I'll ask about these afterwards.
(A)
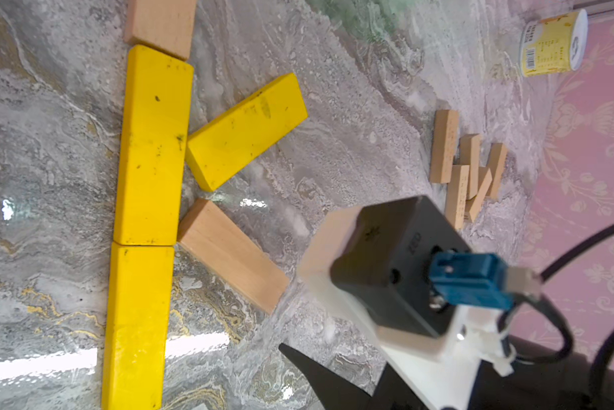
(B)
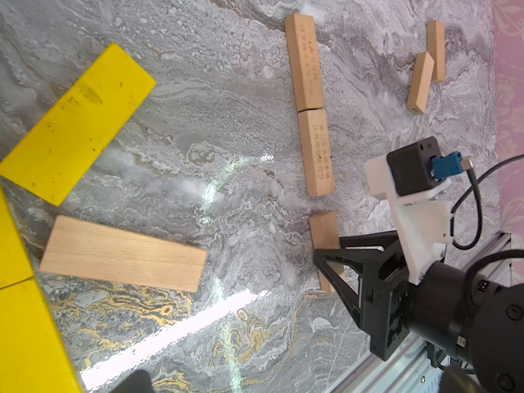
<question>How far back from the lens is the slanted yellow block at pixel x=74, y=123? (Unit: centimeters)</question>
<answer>16.2 cm</answer>
